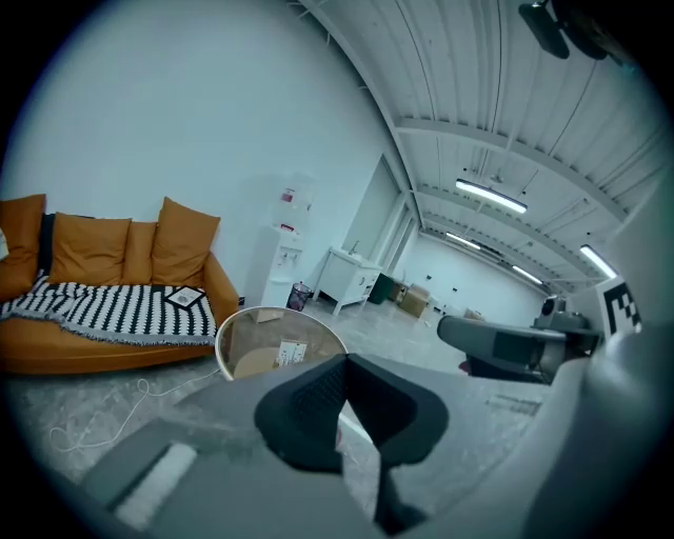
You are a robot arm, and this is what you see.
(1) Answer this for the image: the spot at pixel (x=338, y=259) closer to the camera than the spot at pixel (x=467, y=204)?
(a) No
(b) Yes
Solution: (b)
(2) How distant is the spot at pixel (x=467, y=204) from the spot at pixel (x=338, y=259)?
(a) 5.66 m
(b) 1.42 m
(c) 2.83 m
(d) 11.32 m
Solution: (c)
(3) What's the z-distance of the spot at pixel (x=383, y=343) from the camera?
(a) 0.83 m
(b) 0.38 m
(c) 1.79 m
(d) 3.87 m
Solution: (c)
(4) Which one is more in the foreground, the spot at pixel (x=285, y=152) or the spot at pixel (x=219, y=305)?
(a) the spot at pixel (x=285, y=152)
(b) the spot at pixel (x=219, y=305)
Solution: (b)
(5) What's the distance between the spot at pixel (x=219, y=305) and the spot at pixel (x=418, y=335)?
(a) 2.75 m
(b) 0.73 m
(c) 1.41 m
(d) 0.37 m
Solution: (a)
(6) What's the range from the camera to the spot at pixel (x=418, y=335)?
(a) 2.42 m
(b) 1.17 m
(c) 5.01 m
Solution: (a)
